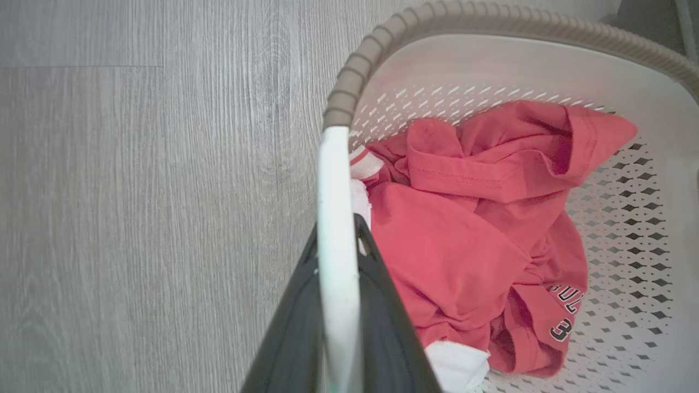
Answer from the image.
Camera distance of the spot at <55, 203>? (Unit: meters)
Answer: Approx. 0.216 m
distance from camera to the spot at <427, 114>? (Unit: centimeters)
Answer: Approx. 18.7 cm
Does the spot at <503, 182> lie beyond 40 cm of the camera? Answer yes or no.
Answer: No
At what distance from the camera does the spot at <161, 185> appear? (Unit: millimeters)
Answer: Approx. 237 mm
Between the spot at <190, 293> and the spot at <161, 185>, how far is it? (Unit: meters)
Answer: Approx. 0.102 m
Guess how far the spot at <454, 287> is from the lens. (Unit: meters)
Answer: Approx. 0.180 m
